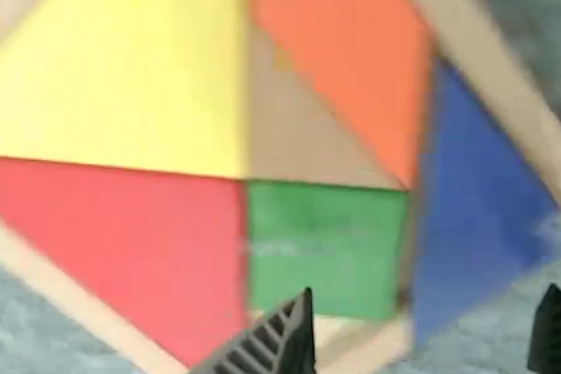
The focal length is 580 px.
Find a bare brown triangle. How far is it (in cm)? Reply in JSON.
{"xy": [306, 120], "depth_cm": 11.6}
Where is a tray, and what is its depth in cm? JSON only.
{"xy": [506, 81], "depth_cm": 11.0}
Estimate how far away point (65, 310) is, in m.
0.147
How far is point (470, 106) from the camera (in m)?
0.114
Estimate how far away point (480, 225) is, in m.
0.129
